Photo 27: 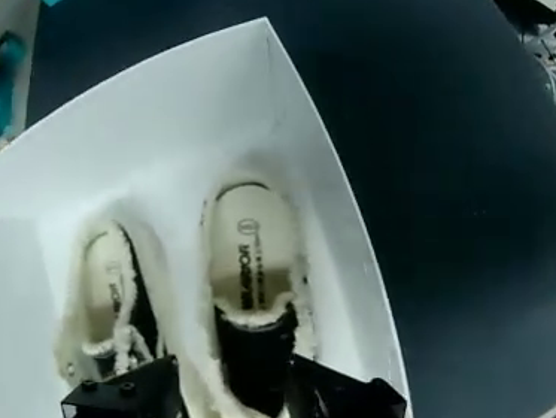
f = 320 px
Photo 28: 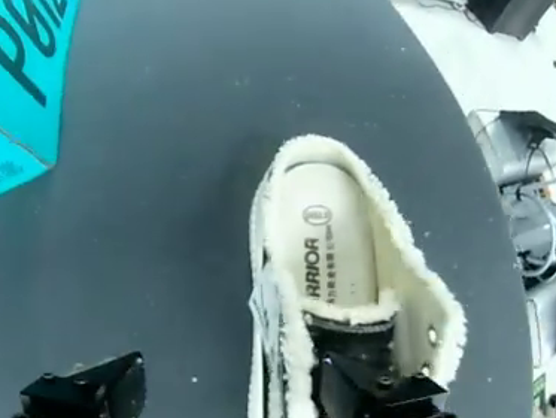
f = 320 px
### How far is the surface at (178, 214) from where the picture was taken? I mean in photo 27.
roughly 27.5 cm

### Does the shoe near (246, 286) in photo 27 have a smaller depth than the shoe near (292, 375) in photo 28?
nope

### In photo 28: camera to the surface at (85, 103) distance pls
roughly 23.8 cm

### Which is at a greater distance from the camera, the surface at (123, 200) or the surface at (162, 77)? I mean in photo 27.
the surface at (123, 200)

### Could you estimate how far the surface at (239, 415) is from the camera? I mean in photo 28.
roughly 17.6 cm

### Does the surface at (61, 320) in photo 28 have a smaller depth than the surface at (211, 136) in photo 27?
yep

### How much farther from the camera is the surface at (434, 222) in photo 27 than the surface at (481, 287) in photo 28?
5.2 cm

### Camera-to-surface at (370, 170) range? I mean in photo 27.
roughly 27.8 cm

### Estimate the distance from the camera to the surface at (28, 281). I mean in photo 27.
roughly 23.6 cm

